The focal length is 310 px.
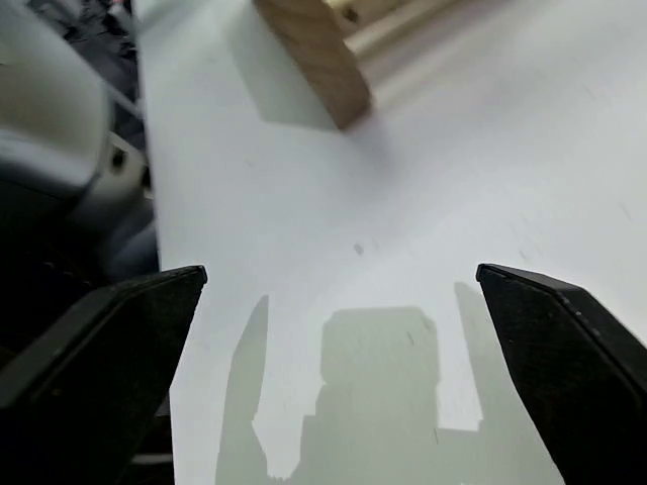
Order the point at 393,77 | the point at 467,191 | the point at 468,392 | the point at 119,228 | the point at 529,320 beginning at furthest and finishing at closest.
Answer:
the point at 119,228, the point at 393,77, the point at 467,191, the point at 468,392, the point at 529,320

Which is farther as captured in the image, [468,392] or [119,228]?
[119,228]

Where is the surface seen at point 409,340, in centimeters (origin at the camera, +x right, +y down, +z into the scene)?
(3.0, 3.4, 12.5)

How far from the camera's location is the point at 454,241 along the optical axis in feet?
0.441

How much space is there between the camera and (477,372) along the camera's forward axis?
11.2 centimetres

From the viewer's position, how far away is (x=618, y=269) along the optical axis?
11.0 centimetres

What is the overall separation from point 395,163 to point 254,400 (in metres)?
0.135

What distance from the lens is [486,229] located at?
0.132 metres

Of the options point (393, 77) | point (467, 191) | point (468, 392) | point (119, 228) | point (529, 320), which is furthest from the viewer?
point (119, 228)

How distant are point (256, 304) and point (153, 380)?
87mm

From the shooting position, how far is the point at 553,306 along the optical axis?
66 mm

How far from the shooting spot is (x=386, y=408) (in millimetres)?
118

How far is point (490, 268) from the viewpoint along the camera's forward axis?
91 mm

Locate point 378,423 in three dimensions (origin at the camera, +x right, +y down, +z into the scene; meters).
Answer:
(0.017, 0.063, 0.117)

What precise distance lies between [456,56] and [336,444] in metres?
0.208

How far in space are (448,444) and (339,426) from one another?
0.132 ft

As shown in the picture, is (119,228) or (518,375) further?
(119,228)

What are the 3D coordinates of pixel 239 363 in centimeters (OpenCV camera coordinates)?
(-4.6, 5.1, 14.8)

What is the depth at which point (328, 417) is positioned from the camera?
0.406 feet

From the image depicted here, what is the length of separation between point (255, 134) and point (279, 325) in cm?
14.2

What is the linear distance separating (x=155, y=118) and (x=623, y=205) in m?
0.343

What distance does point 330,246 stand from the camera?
157 mm

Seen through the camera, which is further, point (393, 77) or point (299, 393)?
point (393, 77)
